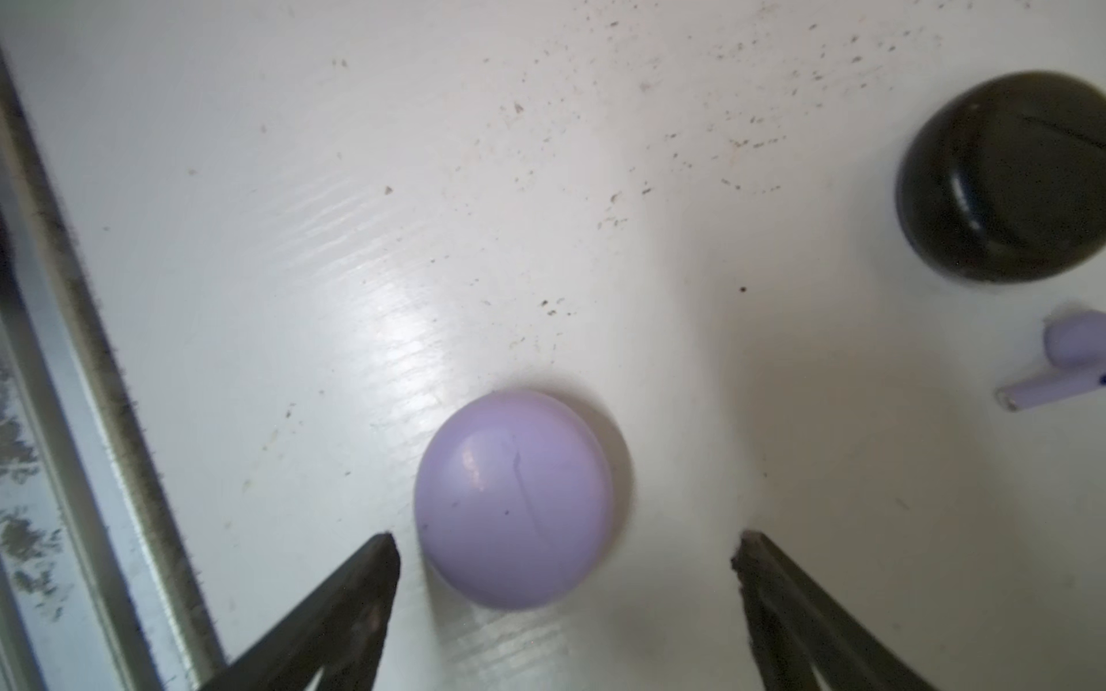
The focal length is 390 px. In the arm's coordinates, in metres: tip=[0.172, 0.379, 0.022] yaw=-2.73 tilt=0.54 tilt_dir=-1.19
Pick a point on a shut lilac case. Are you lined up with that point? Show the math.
Shut lilac case: at (517, 500)
Where the gripper would land: (562, 556)
Error right in the image ≈ -0.011 m
Error up in the image ≈ 0.015 m
Image right, in the arm's axes = (cos(yaw), sin(yaw)) = (cos(-2.73), sin(-2.73)) = (-0.916, -0.400)
Image up, in the arm's axes = (-sin(yaw), cos(yaw)) = (0.400, -0.916)
Move = error right * image right + error up * image up = -0.011 * (-0.916, -0.400) + 0.015 * (0.400, -0.916) = (0.016, -0.009) m
Target = tip + move = (0.172, 0.379) + (0.016, -0.009) = (0.188, 0.370) m
Length of the move = sqrt(0.016^2 + (-0.009)^2) = 0.018 m
Lined up (within 0.02 m)? 0.018 < 0.02, so yes
